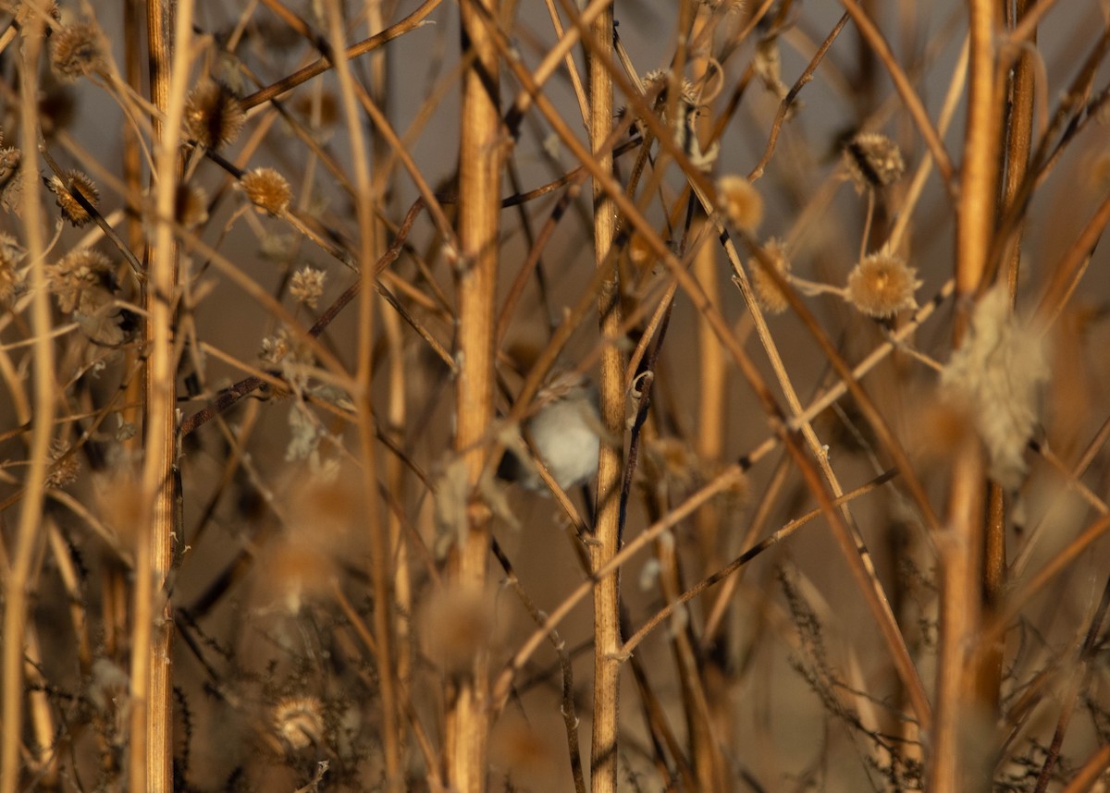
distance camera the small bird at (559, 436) The small bird at (559, 436) sits about 26.2 inches away.
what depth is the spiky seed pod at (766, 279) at Looks like 21.9 inches.
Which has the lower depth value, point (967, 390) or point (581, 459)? That would be point (967, 390).
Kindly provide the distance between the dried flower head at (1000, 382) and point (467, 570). Best guess: 6.5 inches.
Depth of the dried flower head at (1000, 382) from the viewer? 16.5 inches or so.
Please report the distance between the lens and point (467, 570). Point (467, 570) sits about 18.2 inches away.
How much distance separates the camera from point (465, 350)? 18.4 inches.
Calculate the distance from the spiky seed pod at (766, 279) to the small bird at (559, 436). Approximately 5.8 inches.
